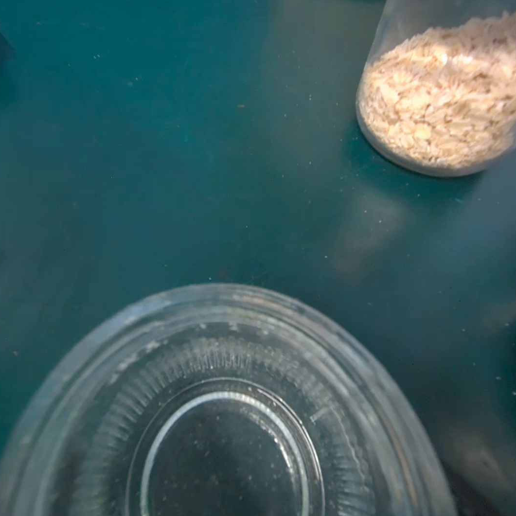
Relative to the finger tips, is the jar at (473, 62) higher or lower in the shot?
higher

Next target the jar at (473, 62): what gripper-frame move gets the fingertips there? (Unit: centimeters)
right: 9.7 cm, up: 9.6 cm and forward: 8.3 cm

